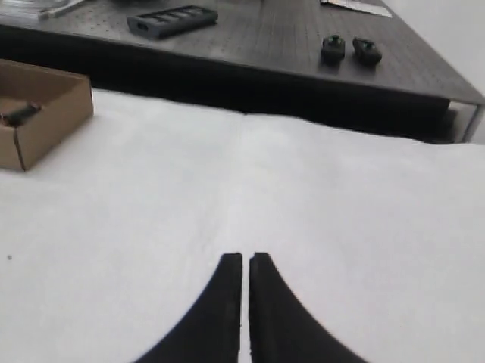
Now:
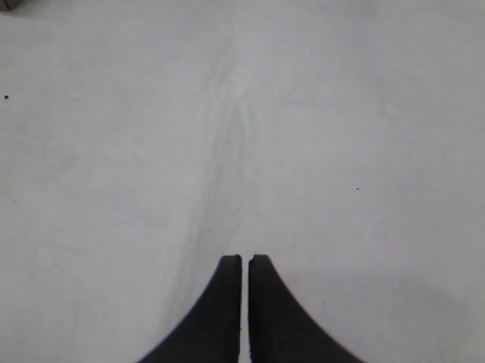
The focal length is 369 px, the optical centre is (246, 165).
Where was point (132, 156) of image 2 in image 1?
[118, 314]
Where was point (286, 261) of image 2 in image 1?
out of view
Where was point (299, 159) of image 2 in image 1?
hidden
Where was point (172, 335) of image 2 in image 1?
on the gripper
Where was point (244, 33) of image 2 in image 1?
[229, 189]
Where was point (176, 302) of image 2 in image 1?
out of view
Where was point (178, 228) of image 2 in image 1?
out of view
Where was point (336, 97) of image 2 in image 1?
[309, 253]
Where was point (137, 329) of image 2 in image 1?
out of view
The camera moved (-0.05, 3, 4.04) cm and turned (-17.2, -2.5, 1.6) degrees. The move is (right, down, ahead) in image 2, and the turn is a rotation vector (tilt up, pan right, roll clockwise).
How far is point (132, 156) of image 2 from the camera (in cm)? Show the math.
Match in image 1: (118, 314)
Lens distortion: small
Without the rotation = (118, 314) rotated by (17.2, 2.5, -1.6) degrees = (146, 198)
Parallax in y = 198 - 156 = 42 px
Pixels from centre = 198 - 165 = 33 px
Depth = (focal length × move down - pixels from centre × move ahead) / parallax = (369 × 3 - 33 × 4.04) / 42 = (1107 - 133.32) / 42 = 973.68 / 42 = 23.2 cm
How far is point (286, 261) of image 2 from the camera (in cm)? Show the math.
Match in image 1: out of view, so can't triangulate
Depth ≈ 20.5 cm
